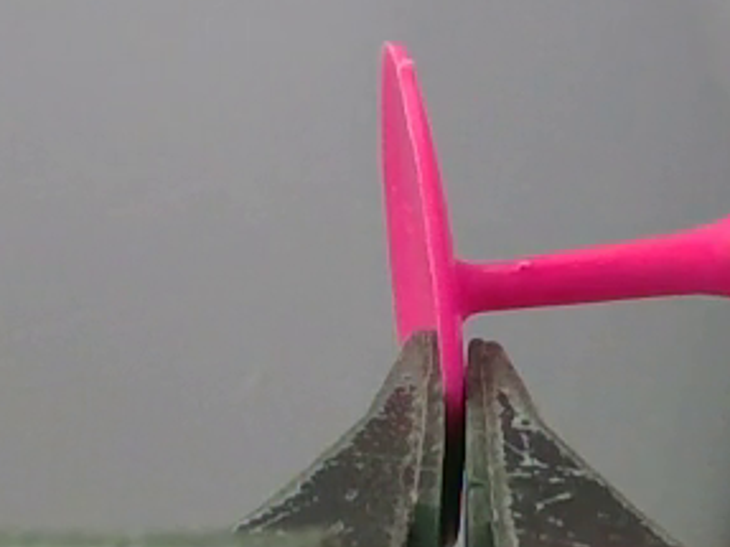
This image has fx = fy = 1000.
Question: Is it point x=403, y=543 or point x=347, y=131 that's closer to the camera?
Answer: point x=403, y=543

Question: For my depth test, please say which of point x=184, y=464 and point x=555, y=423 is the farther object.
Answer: point x=555, y=423

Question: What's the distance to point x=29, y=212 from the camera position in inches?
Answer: approx. 12.4 in

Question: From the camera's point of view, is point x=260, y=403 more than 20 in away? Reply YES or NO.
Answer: NO

